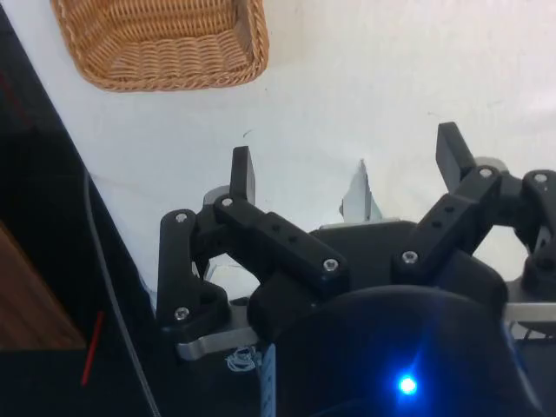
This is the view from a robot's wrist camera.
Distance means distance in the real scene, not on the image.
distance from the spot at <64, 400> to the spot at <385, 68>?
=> 36.7 inches
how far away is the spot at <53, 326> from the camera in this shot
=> 40.5 inches
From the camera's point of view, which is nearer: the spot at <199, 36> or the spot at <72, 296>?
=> The spot at <199, 36>
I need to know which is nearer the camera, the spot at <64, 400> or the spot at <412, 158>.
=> The spot at <412, 158>
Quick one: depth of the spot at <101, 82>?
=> 21.2 inches
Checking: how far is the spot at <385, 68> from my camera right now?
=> 23.5 inches
